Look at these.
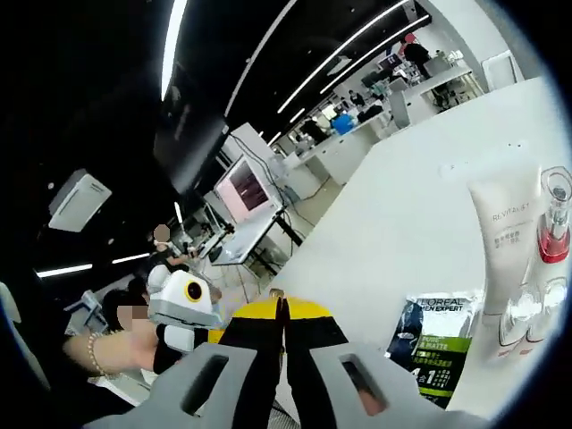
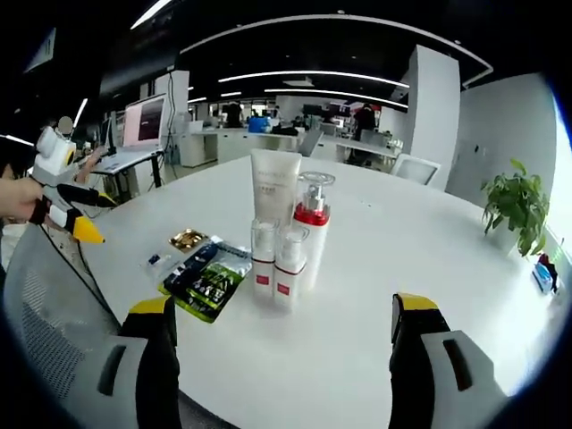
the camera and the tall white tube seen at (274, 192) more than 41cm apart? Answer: Nope
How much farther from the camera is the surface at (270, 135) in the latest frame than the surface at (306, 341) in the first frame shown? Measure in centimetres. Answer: 246.3
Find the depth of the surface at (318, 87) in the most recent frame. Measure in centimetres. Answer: 472.7
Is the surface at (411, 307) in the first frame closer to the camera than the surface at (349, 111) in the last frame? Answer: Yep
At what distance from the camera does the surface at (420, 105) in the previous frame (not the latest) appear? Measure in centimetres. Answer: 139.9
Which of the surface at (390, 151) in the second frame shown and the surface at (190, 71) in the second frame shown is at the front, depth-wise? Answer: surface at (390, 151) in the second frame shown
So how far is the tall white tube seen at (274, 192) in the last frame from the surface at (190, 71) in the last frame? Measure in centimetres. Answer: 551.3
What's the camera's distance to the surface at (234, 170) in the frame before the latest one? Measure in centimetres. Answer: 72.9
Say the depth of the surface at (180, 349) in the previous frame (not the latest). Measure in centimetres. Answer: 10.9
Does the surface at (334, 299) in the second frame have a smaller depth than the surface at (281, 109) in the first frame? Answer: Yep
